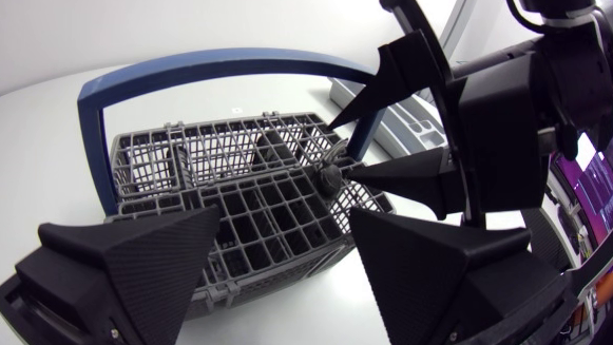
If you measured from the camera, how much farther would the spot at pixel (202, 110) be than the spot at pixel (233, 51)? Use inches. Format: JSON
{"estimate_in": 11.7}
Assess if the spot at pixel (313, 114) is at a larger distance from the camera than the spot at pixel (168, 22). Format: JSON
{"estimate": false}
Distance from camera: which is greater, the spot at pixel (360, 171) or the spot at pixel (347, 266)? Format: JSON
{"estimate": "spot at pixel (347, 266)"}
